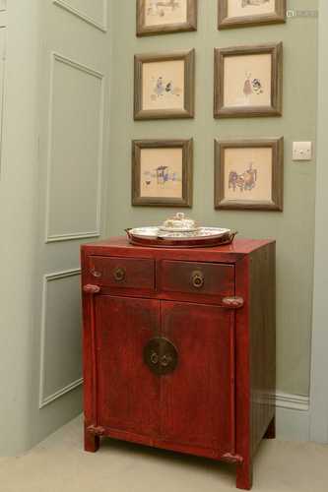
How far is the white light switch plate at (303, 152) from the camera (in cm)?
241.6
